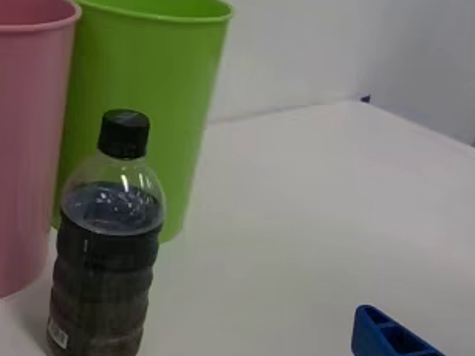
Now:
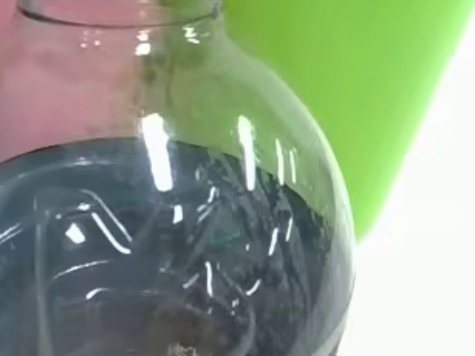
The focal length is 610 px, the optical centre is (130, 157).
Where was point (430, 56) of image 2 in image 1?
[186, 146]
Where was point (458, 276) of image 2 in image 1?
[218, 250]
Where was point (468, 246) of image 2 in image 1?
[226, 238]
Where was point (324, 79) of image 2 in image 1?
hidden
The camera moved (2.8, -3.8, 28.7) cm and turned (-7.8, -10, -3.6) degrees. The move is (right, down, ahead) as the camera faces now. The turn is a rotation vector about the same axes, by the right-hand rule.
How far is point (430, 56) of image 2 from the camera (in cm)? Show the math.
Same point in image 1: (186, 146)
Lens distortion: small
With the camera's turn undone = (186, 146) rotated by (7.8, 10, 3.6) degrees = (301, 67)
Disparity in x = 301 - 430 = -129 px
Pixels from centre = 301 - 130 = 171 px
Depth = (focal length · move right - pixels from centre · move ahead) / disparity = (610 · 2.8 - 171 · 28.7) / (-129) = (1708 - 4907.7) / (-129) = -3199.7 / (-129) = 24.8 cm
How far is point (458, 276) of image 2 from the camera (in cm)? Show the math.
Same point in image 1: (218, 250)
Lens distortion: small
With the camera's turn undone = (218, 250) rotated by (7.8, 10, 3.6) degrees = (325, 177)
Disparity in x = 325 - 458 = -133 px
Pixels from centre = 325 - 130 = 195 px
Depth = (focal length · move right - pixels from centre · move ahead) / disparity = (610 · 2.8 - 195 · 28.7) / (-133) = (1708 - 5596.5) / (-133) = -3888.5 / (-133) = 29.2 cm
